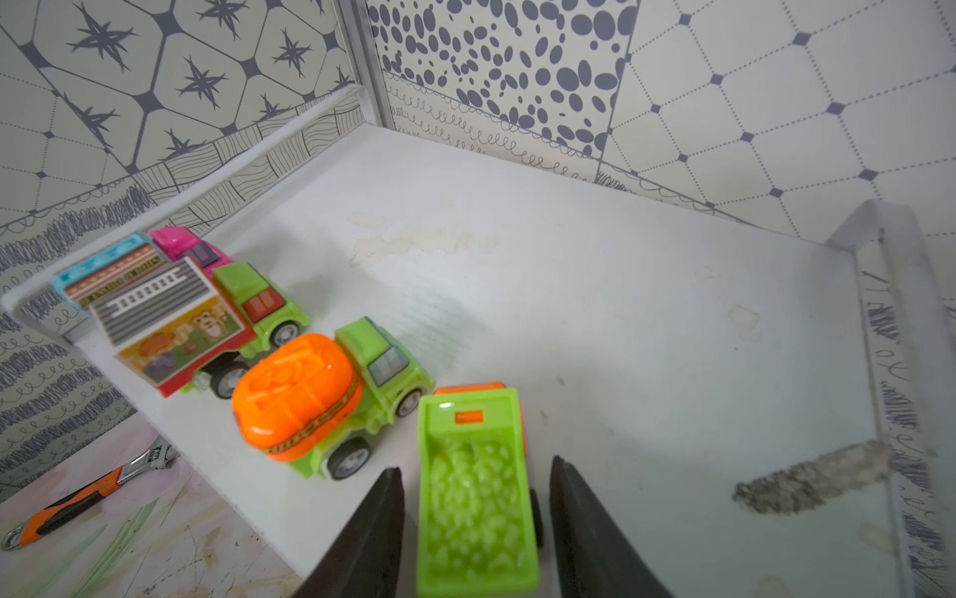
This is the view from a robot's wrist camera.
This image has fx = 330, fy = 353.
Query: If the gripper was sweeping leftward in the camera view to line up with the pink-and-blue car and stopped now, which describes its error, stopped short or overshot? Return JSON.
Result: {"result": "stopped short"}
Query: Would pushing the pink-and-blue car to the right, as seen from the camera, move it toward the orange mixer truck @ x=310, y=393? Return JSON.
Result: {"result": "yes"}
Query: If I widen the canvas only on the side opposite where the orange mixer truck @ x=310, y=393 lies relative to the gripper, do I extend the right or left edge? Return JSON.
Result: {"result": "right"}
Query: Reading the image from its top edge downward, does the orange mixer truck @ x=310, y=393 come after the pink-and-blue car? Return JSON.
Result: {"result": "yes"}
Query: Ranked by vertical place in the image, with rank 1 nearest the top edge, which of the green dump truck @ x=473, y=492 or the orange mixer truck @ x=310, y=393 has the higher-numbered rank? Return JSON.
Result: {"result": "the green dump truck"}
Query: Pulling the grey box truck @ x=170, y=320 to centre it in the picture: is the trailing edge its right or left side? Return JSON.
Result: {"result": "left"}
